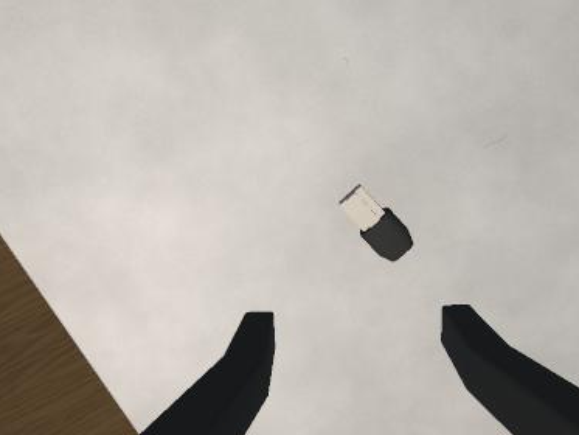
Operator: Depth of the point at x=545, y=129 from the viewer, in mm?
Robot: It's about 190 mm away.
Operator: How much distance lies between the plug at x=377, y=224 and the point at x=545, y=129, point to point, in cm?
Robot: The distance is about 8.0 cm.
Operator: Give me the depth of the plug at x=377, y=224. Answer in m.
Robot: 0.189 m or so.
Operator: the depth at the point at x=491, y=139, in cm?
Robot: 19.2 cm.
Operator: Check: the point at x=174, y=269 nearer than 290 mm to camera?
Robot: yes
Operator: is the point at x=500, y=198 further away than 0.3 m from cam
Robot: no
